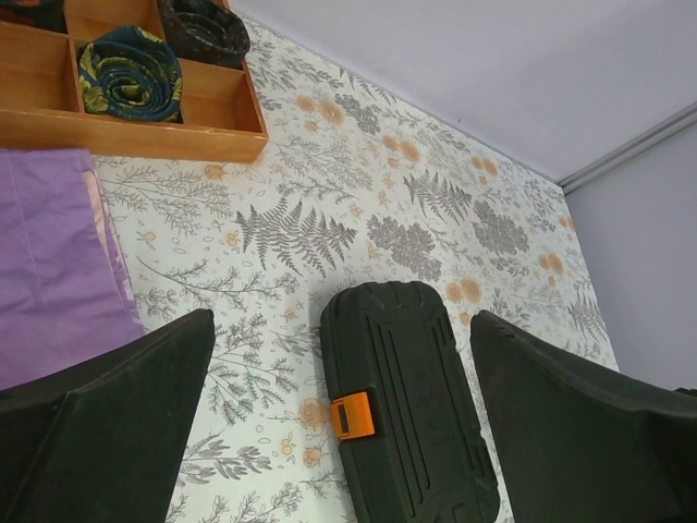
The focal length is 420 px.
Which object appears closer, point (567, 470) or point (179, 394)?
point (567, 470)

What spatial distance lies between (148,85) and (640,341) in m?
0.903

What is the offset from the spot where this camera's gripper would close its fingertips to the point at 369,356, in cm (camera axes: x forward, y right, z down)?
(23.5, 2.1, 6.3)

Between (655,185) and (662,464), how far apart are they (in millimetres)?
985

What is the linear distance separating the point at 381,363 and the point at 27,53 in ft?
1.349

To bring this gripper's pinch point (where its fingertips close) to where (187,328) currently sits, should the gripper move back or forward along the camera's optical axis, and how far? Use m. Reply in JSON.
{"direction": "back", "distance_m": 0.022}

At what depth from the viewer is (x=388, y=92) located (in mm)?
711

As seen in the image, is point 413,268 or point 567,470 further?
point 413,268

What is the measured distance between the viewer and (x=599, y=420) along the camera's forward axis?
75 millimetres

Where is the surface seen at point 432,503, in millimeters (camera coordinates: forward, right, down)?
(359, 70, 202)

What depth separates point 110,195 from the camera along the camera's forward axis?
0.380 m

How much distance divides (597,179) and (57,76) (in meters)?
0.994

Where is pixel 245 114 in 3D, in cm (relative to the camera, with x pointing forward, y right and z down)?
(47.0, -11.8, -17.0)

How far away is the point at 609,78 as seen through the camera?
733 mm

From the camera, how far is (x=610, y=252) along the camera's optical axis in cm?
88.2

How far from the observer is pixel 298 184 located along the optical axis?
51.4 cm

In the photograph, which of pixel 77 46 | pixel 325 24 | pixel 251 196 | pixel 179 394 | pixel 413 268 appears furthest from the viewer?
pixel 325 24

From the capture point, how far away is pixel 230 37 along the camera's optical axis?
0.466 meters

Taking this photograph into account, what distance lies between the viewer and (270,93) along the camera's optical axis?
1.807 feet

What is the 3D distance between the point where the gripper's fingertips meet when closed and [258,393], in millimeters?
265

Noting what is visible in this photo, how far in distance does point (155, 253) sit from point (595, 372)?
1.222 feet

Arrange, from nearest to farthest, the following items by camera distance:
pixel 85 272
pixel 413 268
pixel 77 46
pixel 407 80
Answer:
pixel 85 272 < pixel 77 46 < pixel 413 268 < pixel 407 80

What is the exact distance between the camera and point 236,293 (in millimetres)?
411

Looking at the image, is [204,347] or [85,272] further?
[85,272]

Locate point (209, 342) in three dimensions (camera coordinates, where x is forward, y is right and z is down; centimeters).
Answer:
(14.8, -4.9, 2.6)

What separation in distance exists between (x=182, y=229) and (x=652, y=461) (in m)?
0.407

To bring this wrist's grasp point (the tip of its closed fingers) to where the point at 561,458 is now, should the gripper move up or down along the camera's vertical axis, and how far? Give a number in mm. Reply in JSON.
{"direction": "down", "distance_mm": 22}
